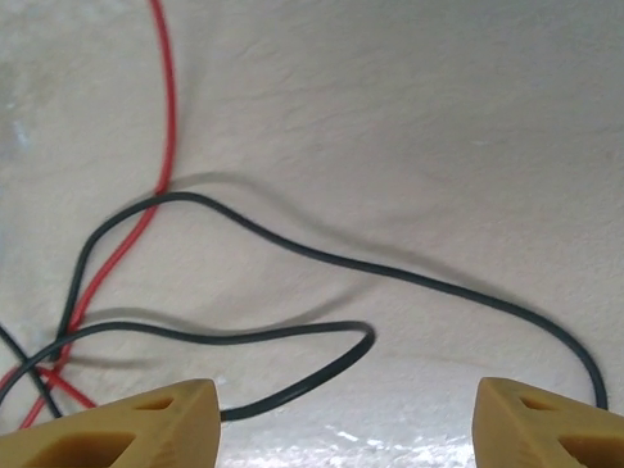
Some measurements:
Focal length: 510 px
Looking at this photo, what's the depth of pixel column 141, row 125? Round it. 18 centimeters
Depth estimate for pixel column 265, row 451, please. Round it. 18 centimeters
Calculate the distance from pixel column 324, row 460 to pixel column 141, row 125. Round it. 13 centimeters
